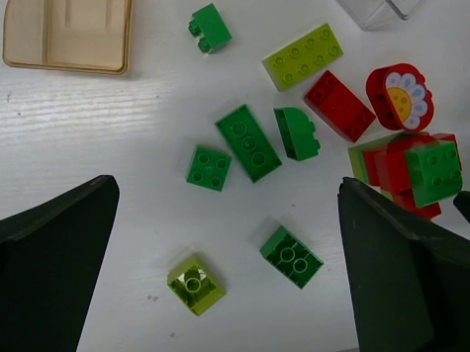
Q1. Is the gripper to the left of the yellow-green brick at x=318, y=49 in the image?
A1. Yep

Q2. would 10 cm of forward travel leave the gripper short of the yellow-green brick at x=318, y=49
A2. Yep

